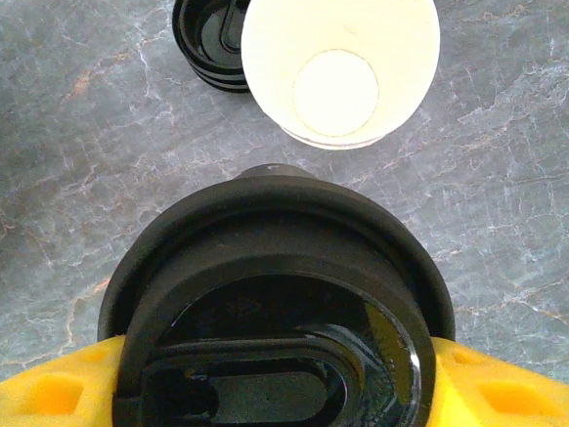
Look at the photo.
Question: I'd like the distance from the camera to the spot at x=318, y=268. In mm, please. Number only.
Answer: 73

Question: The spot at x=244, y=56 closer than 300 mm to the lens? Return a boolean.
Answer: True

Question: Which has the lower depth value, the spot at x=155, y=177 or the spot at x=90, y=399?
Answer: spot at x=90, y=399

